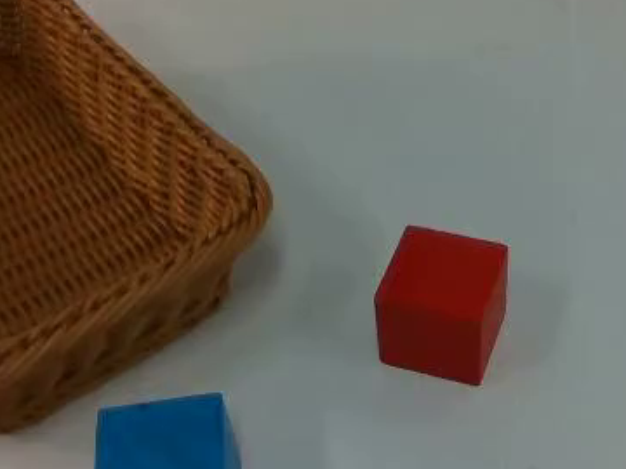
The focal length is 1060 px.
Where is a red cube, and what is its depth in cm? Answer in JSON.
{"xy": [442, 303], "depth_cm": 46.1}
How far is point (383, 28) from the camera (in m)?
0.68
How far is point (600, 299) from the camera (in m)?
0.53
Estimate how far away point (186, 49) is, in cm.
66.6
